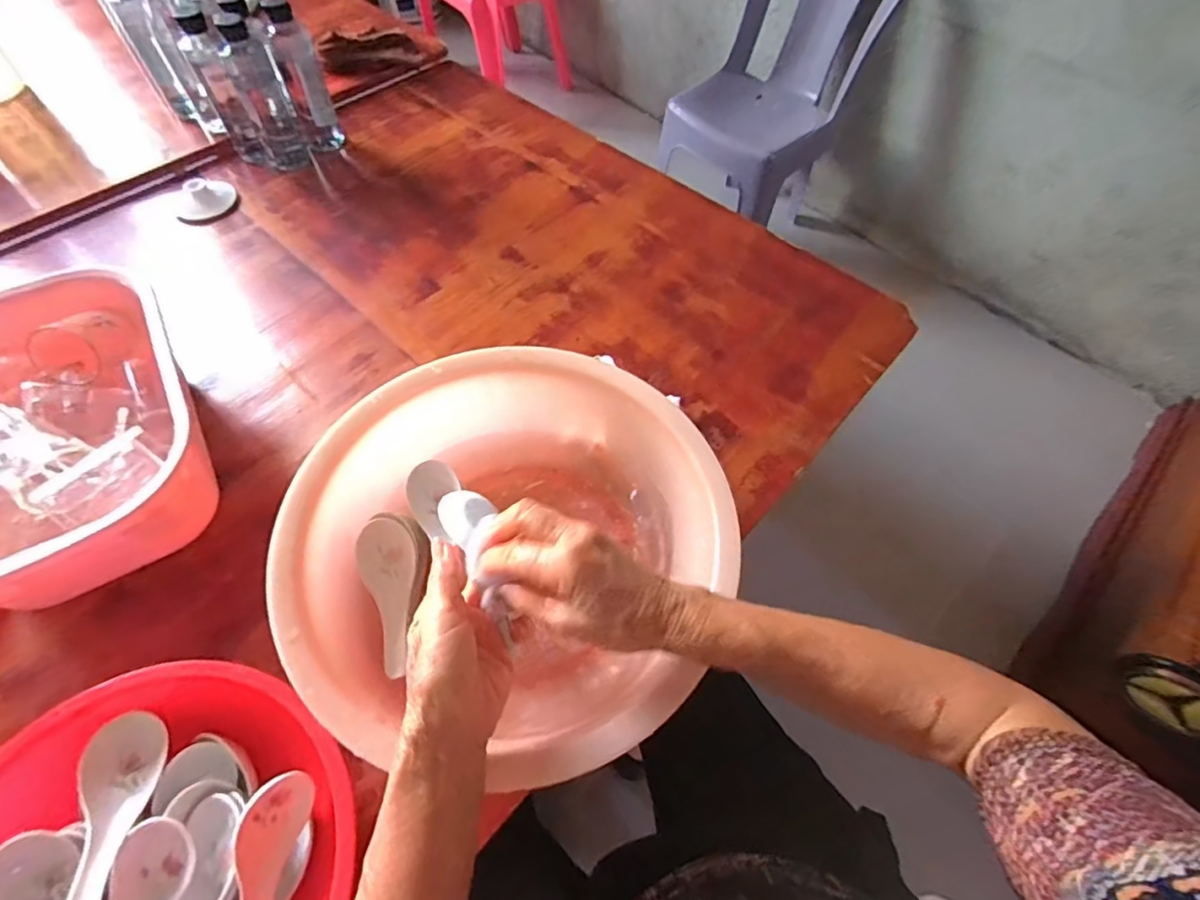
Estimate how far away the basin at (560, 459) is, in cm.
44.8
